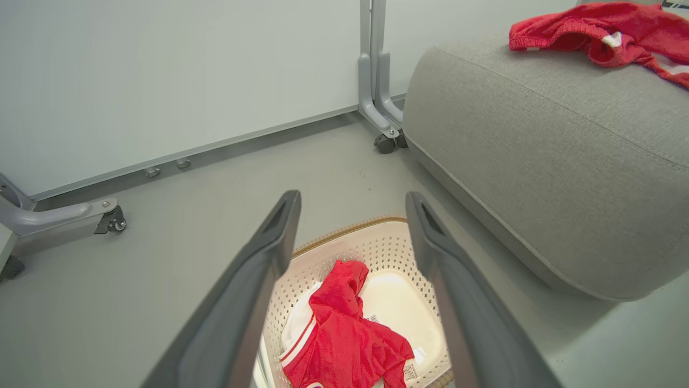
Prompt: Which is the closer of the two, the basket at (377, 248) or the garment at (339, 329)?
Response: The garment

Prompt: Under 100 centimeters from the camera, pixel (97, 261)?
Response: Yes

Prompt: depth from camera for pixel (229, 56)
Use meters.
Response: 0.632 meters

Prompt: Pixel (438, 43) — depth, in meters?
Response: 0.862 meters

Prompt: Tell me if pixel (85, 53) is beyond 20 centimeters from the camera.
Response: Yes

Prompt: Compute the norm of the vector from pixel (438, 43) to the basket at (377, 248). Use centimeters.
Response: 74.0 centimeters

